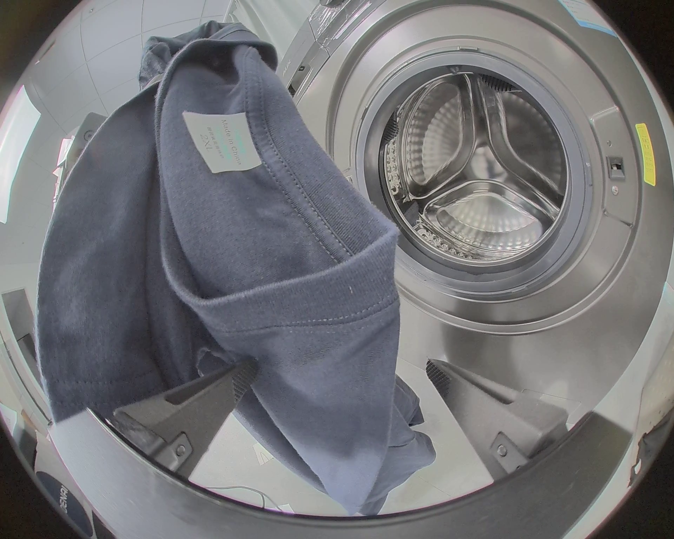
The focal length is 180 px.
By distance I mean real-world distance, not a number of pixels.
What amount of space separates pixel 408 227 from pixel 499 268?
0.186m

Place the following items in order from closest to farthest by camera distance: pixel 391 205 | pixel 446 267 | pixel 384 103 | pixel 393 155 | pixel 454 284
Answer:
pixel 384 103, pixel 454 284, pixel 446 267, pixel 391 205, pixel 393 155

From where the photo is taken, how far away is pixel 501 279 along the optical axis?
0.195 metres

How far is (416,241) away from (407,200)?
0.274 m

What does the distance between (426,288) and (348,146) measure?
0.285 m

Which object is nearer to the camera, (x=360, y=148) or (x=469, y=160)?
(x=360, y=148)

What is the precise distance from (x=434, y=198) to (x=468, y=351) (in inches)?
16.78

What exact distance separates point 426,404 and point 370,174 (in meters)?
0.546

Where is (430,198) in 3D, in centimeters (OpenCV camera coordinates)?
(28.2, -21.5, 50.1)

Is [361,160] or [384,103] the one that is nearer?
[384,103]

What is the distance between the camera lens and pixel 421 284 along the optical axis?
0.311 meters

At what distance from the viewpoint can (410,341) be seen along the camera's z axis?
417mm

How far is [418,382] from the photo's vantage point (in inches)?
16.86

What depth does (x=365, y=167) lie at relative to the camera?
281 millimetres

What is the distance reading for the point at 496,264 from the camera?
0.240m

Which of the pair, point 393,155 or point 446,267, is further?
point 393,155

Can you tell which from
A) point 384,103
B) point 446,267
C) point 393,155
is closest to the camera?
point 384,103

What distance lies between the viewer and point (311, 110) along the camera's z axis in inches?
10.72

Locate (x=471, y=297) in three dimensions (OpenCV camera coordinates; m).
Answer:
(0.202, 0.043, 0.237)

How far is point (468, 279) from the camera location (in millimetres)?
246

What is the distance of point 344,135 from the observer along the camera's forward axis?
27.2 centimetres

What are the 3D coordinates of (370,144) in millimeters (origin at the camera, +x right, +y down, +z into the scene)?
(51, -198, 254)

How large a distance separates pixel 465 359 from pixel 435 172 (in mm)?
481
